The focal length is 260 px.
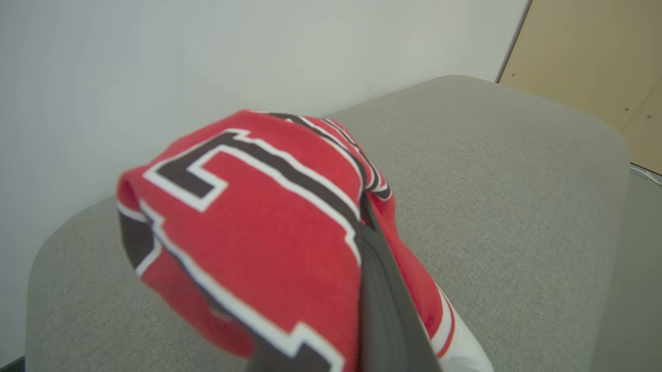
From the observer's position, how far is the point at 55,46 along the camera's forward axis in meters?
0.254

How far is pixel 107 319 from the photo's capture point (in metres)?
0.152

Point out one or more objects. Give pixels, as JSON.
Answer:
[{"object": "red jersey", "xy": [247, 227]}]

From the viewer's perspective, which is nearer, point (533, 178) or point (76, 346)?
point (76, 346)

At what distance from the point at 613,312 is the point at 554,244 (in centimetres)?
6.5

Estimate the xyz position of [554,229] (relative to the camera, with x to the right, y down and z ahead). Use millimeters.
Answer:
(219, 45, 244)

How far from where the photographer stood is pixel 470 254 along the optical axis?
0.209 metres

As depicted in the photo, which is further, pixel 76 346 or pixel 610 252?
pixel 610 252

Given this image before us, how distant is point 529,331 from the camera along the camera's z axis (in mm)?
173

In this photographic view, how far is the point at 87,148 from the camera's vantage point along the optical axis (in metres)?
0.308

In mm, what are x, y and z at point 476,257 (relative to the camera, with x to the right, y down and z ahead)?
(120, 61, 208)

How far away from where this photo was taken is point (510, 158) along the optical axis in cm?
31.8

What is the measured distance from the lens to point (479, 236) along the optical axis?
0.223 meters

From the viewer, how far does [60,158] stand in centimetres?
29.0

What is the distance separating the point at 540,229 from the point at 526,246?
0.033m

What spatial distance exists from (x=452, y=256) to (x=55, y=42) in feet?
1.469

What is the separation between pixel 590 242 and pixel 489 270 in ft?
0.453

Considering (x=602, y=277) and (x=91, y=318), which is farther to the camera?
(x=602, y=277)
